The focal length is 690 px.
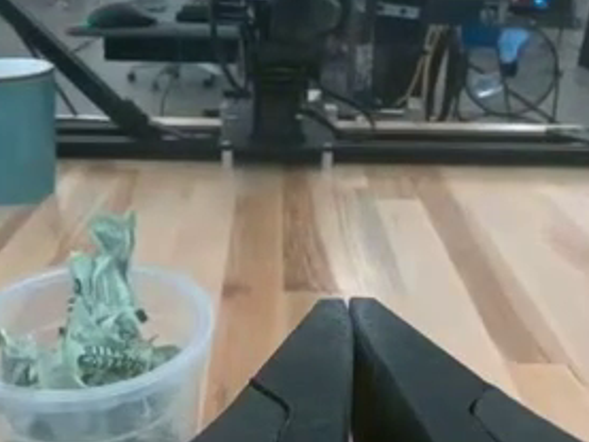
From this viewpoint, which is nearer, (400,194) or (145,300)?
(145,300)

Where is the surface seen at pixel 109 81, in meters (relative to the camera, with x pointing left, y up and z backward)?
(0.338, 0.255, -1.254)

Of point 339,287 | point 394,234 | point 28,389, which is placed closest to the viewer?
point 28,389

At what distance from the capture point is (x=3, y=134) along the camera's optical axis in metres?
0.596

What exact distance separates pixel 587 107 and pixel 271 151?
3509 millimetres

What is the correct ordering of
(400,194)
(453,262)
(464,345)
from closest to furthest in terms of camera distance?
(464,345) → (453,262) → (400,194)

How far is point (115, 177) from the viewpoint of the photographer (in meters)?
0.694

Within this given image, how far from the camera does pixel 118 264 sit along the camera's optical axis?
321 millimetres

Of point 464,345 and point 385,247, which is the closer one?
point 464,345

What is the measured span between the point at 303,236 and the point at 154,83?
30.32 inches

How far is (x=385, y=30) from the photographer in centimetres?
58.8

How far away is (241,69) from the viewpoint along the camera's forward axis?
0.728 m

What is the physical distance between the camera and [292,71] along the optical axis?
726mm

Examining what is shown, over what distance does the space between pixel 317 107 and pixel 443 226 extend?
0.801ft

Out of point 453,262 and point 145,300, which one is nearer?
point 145,300

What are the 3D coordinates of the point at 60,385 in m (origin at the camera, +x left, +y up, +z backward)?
(0.087, -0.061, -0.256)

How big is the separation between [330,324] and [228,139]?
0.660m

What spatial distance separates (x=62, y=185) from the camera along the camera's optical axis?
66.4 cm

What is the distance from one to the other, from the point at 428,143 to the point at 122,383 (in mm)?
587

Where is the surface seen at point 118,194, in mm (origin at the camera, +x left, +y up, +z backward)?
(167, 25, -651)

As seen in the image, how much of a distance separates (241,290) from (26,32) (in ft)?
1.341

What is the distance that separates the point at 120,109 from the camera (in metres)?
0.752

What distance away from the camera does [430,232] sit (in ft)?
1.932
